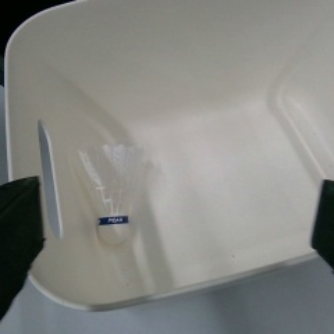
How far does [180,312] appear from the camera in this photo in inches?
9.47

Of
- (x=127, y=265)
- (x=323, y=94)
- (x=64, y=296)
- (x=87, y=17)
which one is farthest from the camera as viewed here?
(x=323, y=94)

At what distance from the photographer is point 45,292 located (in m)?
0.11

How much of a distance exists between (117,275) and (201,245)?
0.244 ft

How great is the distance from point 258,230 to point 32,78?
8.49 inches

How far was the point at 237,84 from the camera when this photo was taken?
0.30m

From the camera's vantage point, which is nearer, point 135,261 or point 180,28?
point 180,28

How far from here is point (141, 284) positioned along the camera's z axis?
0.25 metres

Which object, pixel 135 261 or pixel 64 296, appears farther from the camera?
pixel 135 261

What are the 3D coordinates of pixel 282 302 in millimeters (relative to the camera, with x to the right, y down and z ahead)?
(91, 108, 245)

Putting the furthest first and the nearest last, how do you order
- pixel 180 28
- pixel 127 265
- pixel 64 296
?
pixel 127 265 → pixel 180 28 → pixel 64 296

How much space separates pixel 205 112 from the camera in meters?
0.32

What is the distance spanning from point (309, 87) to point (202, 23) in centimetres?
13.3

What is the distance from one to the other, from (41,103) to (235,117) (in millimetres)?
199

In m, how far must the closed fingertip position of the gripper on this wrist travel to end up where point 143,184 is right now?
0.18

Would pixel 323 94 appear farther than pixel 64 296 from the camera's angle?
Yes

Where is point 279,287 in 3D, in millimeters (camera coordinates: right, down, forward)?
(90, 97, 250)

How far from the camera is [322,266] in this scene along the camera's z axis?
0.26m

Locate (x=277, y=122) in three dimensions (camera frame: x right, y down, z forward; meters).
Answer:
(0.113, -0.046, 0.318)

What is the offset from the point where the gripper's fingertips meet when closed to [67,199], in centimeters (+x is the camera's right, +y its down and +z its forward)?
(-7.1, 1.4, 9.4)

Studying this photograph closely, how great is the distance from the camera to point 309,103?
0.31 m

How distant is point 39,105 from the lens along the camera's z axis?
20.0cm

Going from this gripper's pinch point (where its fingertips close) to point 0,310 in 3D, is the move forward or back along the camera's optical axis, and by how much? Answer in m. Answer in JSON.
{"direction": "back", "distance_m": 0.046}

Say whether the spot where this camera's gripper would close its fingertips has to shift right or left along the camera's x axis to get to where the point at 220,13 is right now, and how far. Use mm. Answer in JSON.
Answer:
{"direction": "right", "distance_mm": 39}

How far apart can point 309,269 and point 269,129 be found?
0.445ft

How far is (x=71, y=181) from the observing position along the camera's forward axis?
0.22 m

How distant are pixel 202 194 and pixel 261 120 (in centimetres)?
10.4
